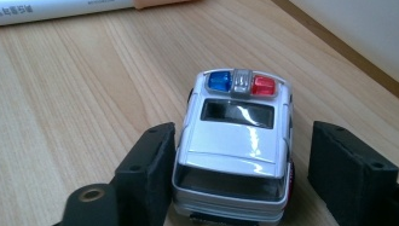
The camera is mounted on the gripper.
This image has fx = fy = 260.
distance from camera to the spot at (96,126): 0.124m
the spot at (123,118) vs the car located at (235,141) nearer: the car located at (235,141)
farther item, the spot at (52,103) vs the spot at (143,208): the spot at (52,103)
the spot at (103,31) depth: 0.160m
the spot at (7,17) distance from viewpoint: 0.158m
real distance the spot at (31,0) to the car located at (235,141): 0.150m
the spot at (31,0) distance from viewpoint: 0.156m
